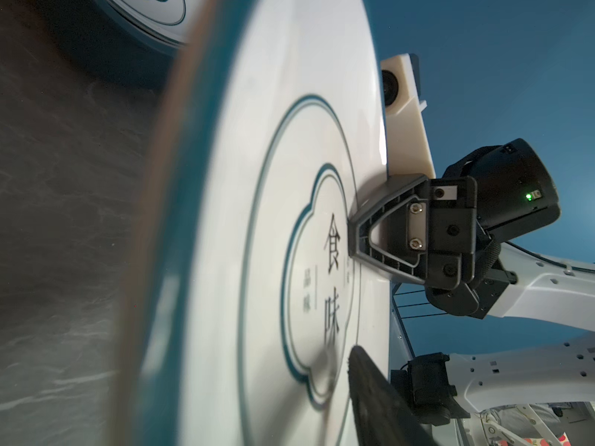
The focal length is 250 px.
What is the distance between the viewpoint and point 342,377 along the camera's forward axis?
113mm

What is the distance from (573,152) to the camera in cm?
53.7

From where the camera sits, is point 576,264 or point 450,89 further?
point 450,89

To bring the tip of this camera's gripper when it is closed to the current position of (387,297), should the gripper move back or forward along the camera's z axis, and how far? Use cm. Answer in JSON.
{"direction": "forward", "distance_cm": 8.7}

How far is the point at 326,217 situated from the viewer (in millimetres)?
95

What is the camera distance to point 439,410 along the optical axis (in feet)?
1.284

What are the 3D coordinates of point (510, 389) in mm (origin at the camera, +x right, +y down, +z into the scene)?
(282, 207, 347)

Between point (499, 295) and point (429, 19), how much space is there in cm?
60.3

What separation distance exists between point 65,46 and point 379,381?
275 millimetres

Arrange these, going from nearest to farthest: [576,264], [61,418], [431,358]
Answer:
[61,418], [576,264], [431,358]

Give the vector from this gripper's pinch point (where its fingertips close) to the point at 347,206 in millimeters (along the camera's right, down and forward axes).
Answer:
(27, -57, 21)

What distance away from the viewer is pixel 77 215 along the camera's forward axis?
16.6 cm

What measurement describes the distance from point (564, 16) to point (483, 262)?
58.4 centimetres

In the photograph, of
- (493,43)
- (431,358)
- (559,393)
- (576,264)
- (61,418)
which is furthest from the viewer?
(493,43)

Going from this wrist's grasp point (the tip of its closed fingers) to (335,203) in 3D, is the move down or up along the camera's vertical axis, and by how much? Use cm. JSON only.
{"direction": "up", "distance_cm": 5.7}

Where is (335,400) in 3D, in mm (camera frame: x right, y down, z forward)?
(16, 70, 107)

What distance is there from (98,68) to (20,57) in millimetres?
43

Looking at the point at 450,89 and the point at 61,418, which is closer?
the point at 61,418

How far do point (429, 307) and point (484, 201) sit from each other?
617 mm

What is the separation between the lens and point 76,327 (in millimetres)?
152

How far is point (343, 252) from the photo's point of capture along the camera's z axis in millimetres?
114

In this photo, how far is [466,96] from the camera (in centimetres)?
58.2

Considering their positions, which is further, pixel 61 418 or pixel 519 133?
pixel 519 133

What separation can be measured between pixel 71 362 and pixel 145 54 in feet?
0.645

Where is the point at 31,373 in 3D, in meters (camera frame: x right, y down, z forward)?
(-0.145, 0.076, 0.131)

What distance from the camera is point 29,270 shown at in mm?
140

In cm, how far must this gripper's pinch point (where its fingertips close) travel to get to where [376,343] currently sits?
8.9
